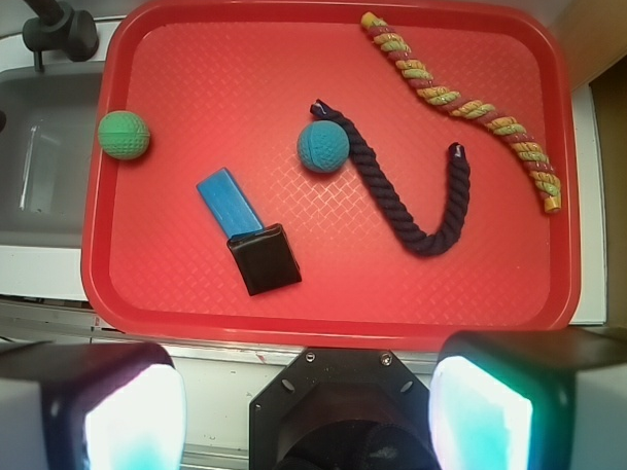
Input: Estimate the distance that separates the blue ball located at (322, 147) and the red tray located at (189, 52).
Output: 16.9 cm
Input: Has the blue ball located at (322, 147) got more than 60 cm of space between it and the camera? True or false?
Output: False
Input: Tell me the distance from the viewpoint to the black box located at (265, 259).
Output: 26.3 cm
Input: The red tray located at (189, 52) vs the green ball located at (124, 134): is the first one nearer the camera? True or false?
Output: False
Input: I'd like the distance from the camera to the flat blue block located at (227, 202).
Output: 28.2 cm
